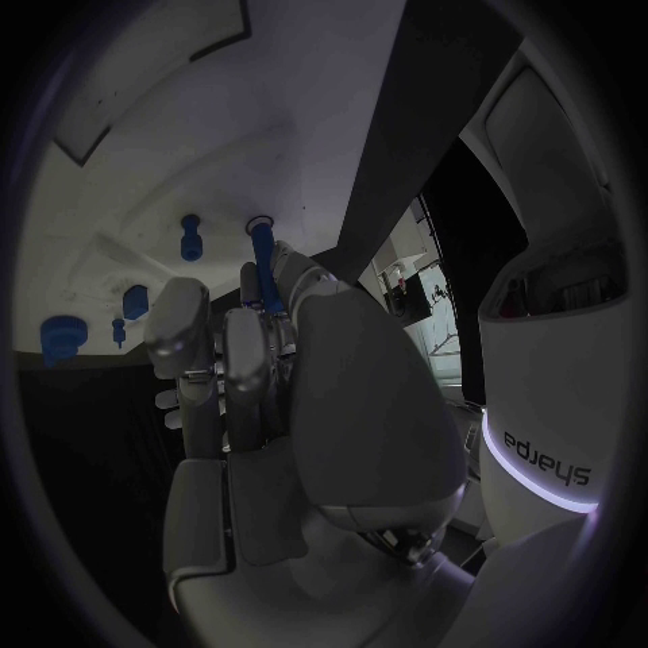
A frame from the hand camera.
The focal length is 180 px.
* **the long thin blue peg at (263, 265) distance to camera:** 11.8 centimeters
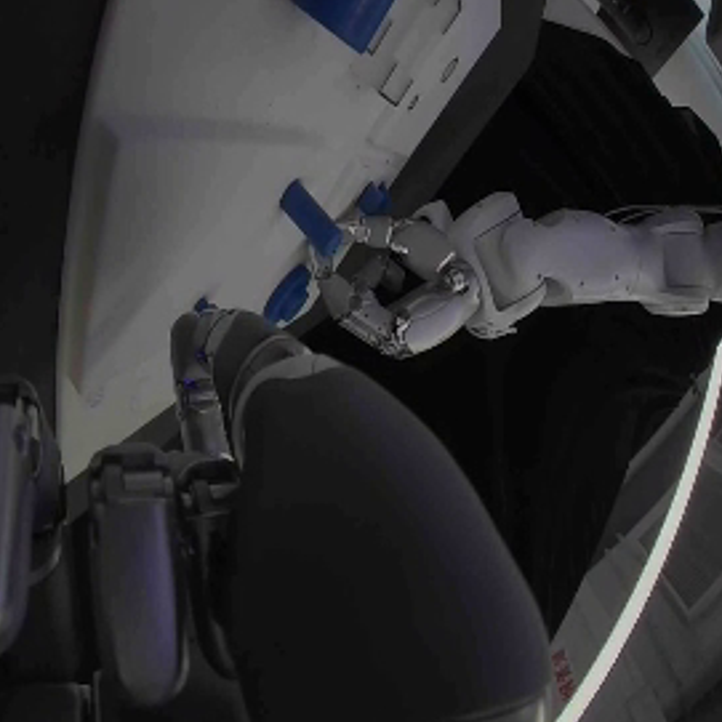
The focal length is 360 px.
* **the board at (179, 174) distance to camera:** 10.8 centimeters
